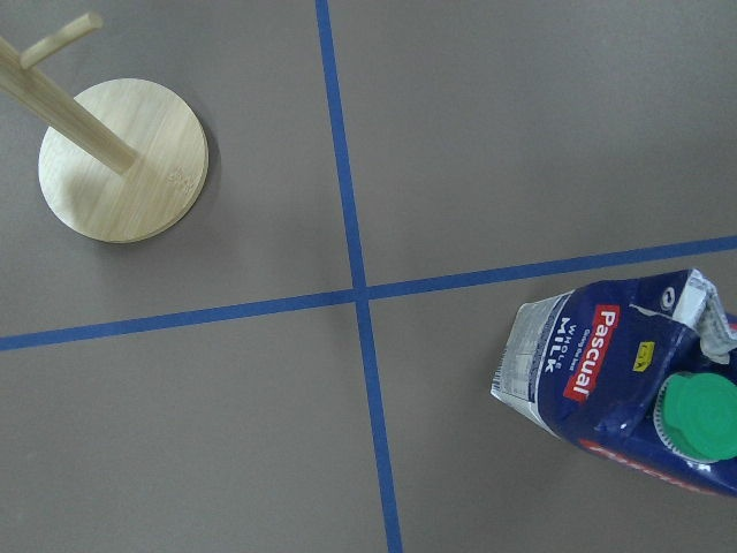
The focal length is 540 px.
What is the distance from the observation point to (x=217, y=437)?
1.253ft

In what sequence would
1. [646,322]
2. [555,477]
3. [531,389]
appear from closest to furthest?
[646,322] < [531,389] < [555,477]

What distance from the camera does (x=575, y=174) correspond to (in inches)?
15.88

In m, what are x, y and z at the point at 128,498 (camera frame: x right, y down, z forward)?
(-0.170, 0.154, 0.377)

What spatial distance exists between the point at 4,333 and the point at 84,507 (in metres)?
0.141

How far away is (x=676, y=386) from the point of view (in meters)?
0.191

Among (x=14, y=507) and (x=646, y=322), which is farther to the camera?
(x=14, y=507)

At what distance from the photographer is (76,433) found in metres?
0.384

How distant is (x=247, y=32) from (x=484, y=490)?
1.276 feet

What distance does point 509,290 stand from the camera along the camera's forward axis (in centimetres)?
39.3

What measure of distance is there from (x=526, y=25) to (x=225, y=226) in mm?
282

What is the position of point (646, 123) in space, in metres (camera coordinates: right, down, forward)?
(0.212, -0.119, 0.408)

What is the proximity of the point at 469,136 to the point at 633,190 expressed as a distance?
12.9cm

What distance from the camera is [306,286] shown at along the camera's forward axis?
39.6 cm

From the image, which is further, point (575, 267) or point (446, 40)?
point (446, 40)

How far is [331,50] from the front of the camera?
0.421m

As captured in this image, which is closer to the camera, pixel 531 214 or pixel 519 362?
pixel 519 362

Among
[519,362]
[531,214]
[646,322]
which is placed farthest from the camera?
[531,214]

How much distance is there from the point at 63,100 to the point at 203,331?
0.568 feet

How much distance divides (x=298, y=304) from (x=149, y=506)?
17.6cm

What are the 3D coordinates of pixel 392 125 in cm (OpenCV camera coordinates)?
(1.8, -11.9, 41.1)

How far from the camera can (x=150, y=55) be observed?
423mm

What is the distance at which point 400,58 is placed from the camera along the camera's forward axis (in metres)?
0.419
